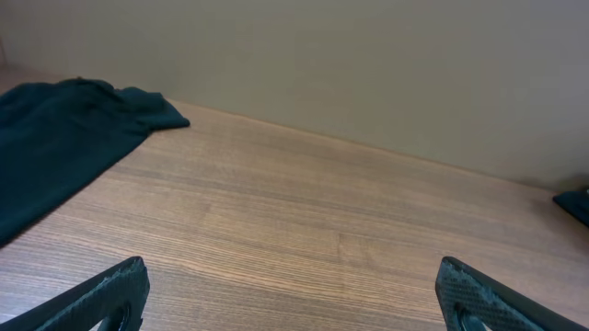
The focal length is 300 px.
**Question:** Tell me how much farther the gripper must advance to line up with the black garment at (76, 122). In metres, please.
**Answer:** 0.316 metres.

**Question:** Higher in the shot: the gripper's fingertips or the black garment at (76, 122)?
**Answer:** The black garment at (76, 122).

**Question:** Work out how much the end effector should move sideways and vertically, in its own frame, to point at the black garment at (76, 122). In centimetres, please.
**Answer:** Left by 29.7 centimetres; down by 5.1 centimetres.

